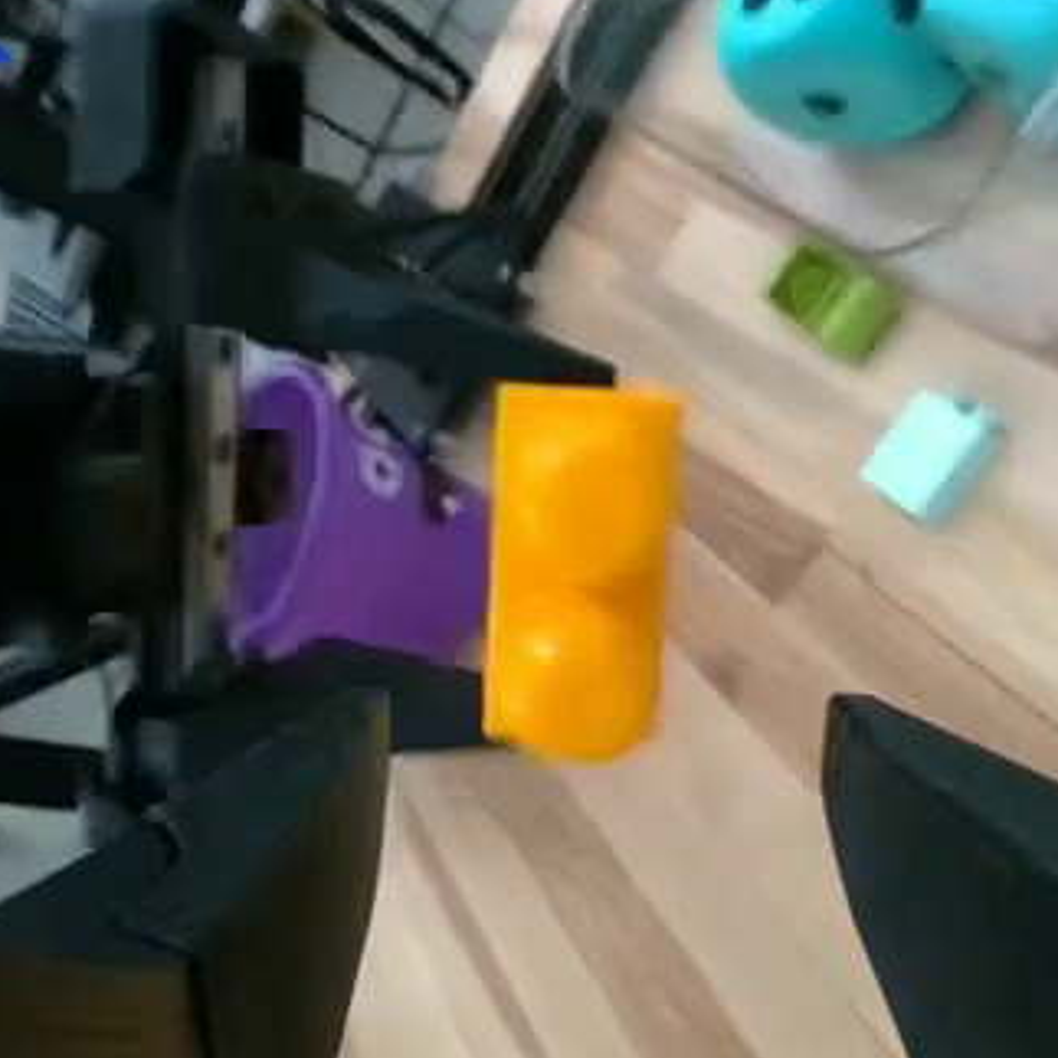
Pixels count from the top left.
A gripper closing on the small green brick near (830, 296) needs an opening of about 0.03 meters.
